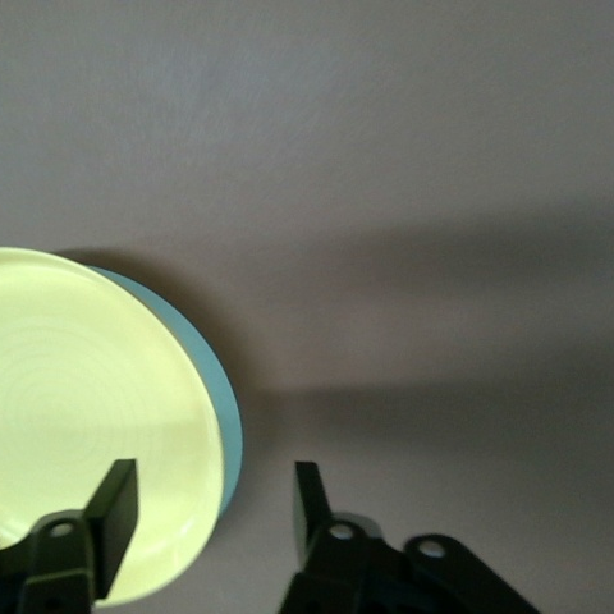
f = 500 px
the yellow plate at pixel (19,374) L/R of the gripper: Left
tool tip to the yellow plate along axis: 103 millimetres
